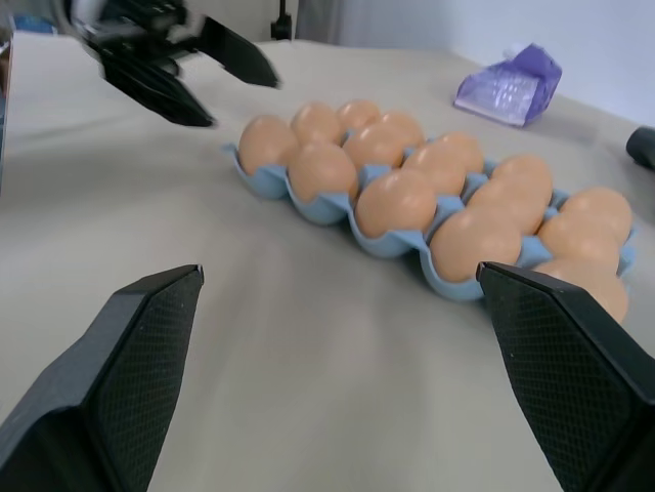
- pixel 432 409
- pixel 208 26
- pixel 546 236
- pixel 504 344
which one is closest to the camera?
pixel 504 344

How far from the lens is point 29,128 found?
318mm

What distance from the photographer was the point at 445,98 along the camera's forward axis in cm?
58.5

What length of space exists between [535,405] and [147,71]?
252 millimetres

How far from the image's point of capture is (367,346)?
0.187 m

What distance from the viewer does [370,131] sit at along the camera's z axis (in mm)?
275

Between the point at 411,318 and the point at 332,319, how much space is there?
4.2cm

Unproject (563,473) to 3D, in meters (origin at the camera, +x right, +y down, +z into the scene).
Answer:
(0.042, 0.040, 0.069)

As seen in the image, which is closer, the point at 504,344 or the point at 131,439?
the point at 131,439

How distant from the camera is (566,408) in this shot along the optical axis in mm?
68

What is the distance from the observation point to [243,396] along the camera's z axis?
15.8 centimetres

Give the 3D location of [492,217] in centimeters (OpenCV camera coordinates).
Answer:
(8.5, -1.3, 20.0)

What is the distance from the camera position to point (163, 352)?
0.251 feet

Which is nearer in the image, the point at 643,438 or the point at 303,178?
the point at 643,438

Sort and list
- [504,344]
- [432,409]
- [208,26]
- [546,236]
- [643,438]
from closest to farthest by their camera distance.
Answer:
[643,438]
[504,344]
[432,409]
[546,236]
[208,26]

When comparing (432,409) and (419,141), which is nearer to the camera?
(432,409)

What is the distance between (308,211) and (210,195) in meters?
0.075

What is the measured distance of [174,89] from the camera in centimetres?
23.7

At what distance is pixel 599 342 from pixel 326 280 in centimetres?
16.4

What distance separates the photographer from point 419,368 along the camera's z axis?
18.0 centimetres

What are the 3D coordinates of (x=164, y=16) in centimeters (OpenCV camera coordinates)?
(-10.3, -14.9, 26.6)

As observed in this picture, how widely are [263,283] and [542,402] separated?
155 millimetres

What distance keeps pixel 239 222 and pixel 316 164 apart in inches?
2.42
